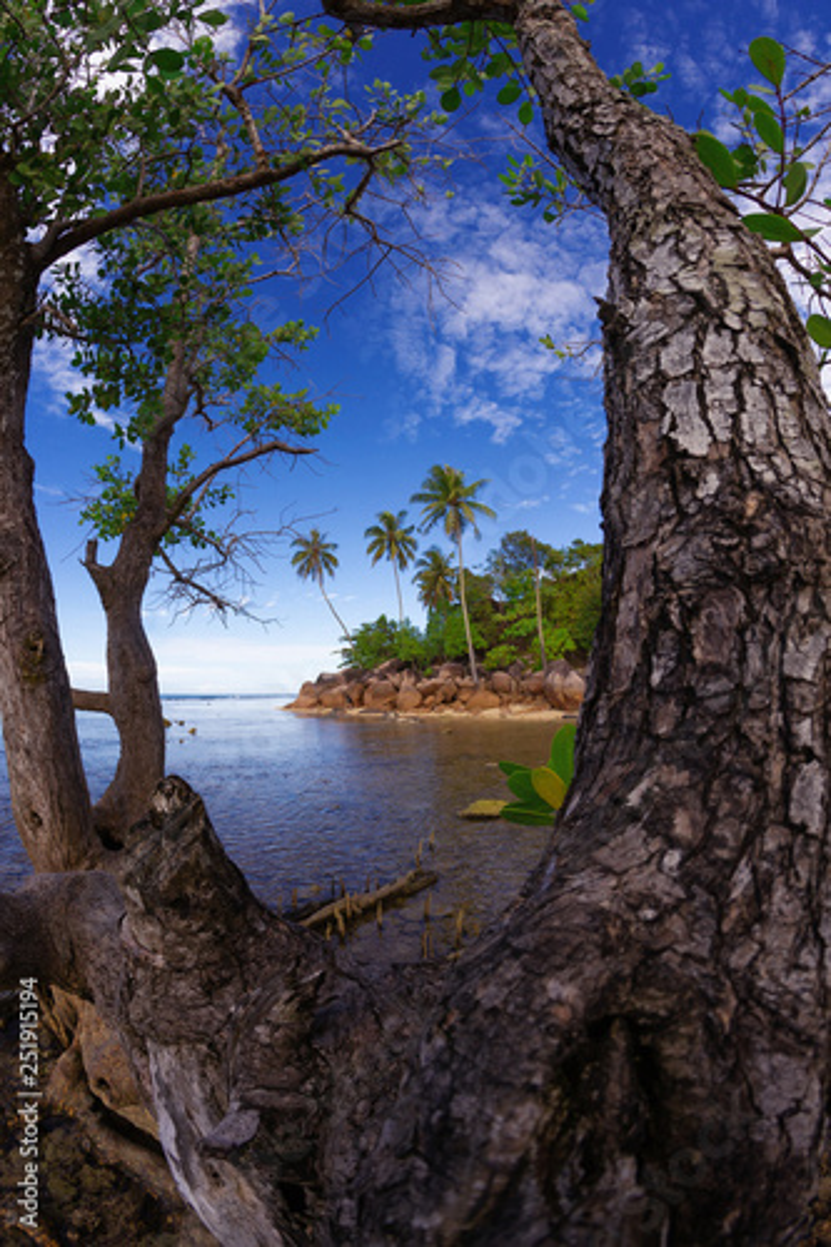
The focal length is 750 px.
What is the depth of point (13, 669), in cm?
383.4
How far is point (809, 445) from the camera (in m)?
2.632
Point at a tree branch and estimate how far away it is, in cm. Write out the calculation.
Position in the image: (190, 195)
Edges: (33, 248), (400, 140)
Apparent span = sqrt((400 - 33)**2 + (248 - 140)**2) = 383 px
Real span ~ 198.1 cm
Depth = focal length * real span / apparent span = 750 * 198.1 / 383 = 387.9 cm
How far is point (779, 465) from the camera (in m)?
2.618
